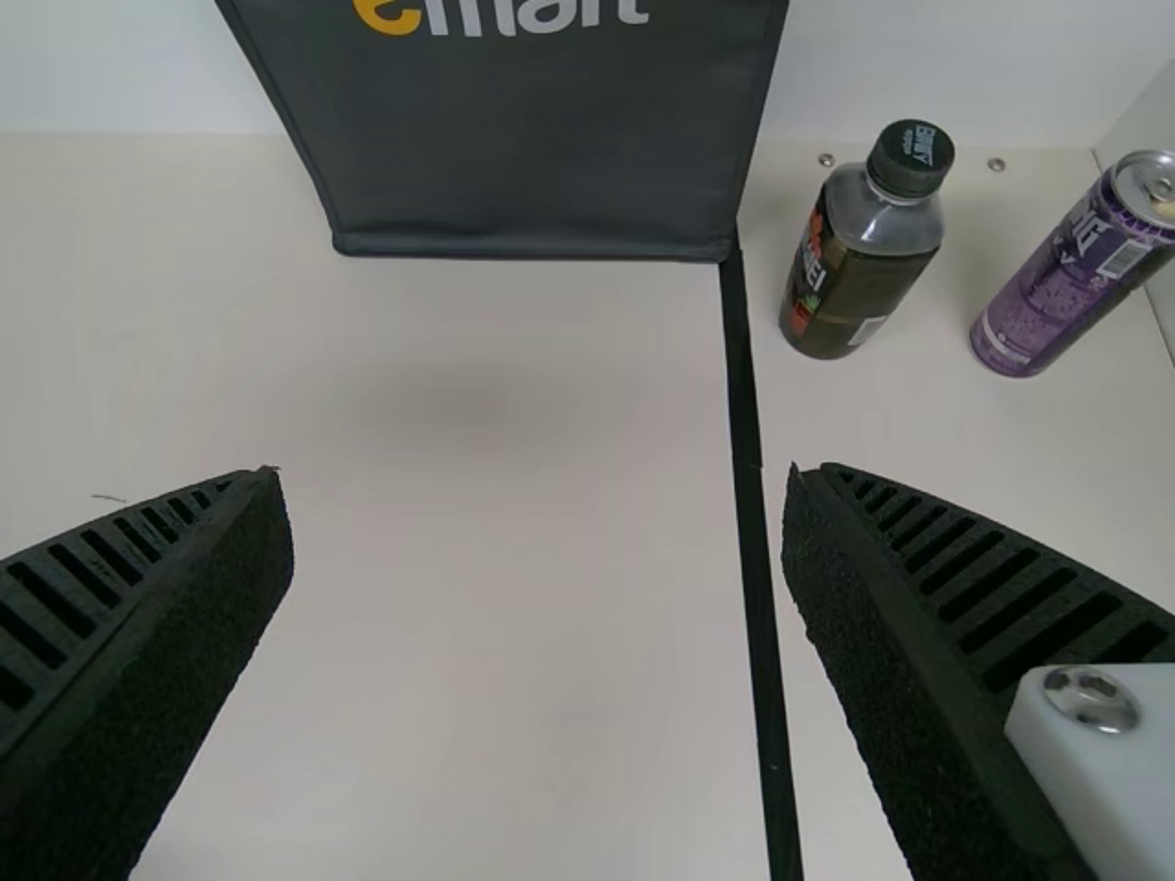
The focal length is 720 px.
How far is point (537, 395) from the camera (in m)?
0.496
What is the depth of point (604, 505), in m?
0.463
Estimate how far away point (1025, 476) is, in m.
0.479
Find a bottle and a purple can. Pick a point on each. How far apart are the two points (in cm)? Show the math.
Bottle: at (863, 248), depth ≈ 40.5 cm
Purple can: at (1073, 267), depth ≈ 41.7 cm
Offset in the image plane ≈ 12.8 cm
Depth offset = 41.7 − 40.5 = 1.2 cm
Straight-line distance = √(offset in the image plane² + depth offset²) = √(12.8² + 1.2²) = 12.9 cm
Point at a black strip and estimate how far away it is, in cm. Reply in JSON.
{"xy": [753, 533], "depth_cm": 45.6}
